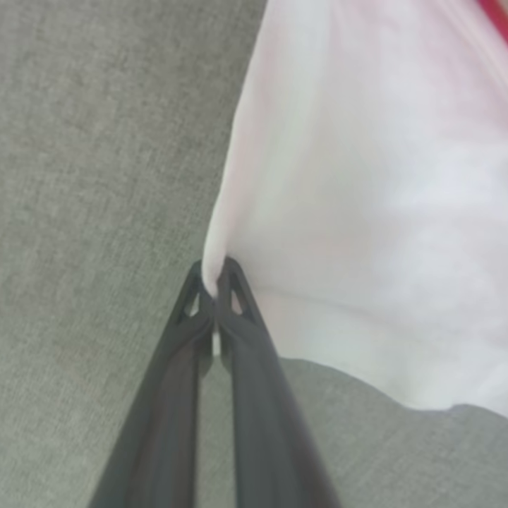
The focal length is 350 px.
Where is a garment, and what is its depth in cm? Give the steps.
Location: (403, 226)
Endpoints: (405, 404), (493, 26)
Size in pixels = √((493 − 405)² + (404 − 26)²) = 388 px
Real size ≈ 11.4 cm
Depth = focal length × real size ÷ size in pixels = 350 × 11.4 ÷ 388 = 10.3 cm
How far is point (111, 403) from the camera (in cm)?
13.2
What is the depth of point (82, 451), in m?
0.143
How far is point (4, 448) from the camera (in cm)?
15.1
